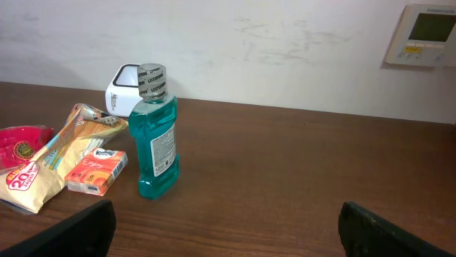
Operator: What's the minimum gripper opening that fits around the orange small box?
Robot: Roughly 7.4 cm
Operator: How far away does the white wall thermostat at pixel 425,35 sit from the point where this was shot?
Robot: Roughly 50.8 cm
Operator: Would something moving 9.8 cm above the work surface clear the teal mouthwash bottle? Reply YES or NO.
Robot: NO
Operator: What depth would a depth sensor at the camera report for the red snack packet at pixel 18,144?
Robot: Roughly 32.4 cm
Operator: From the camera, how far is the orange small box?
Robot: Roughly 31.6 cm
